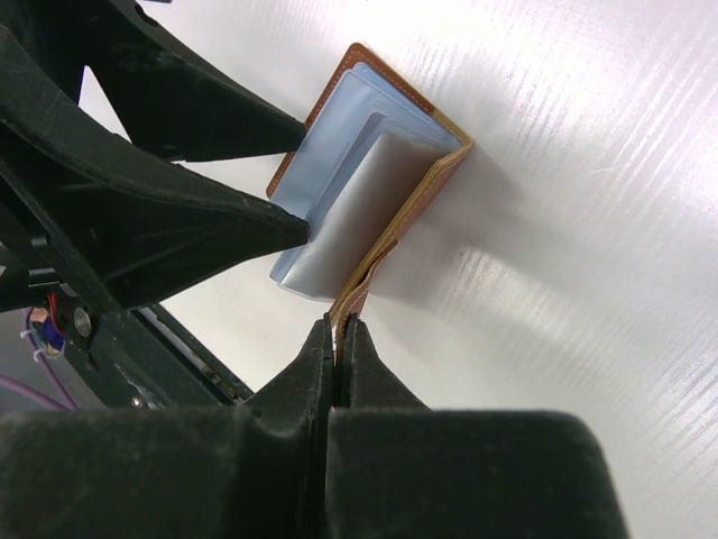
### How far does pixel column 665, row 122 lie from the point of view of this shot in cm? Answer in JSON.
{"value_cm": 16.7}

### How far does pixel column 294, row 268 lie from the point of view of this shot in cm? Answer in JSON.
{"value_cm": 19.0}

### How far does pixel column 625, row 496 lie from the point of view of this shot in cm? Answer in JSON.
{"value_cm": 19.9}

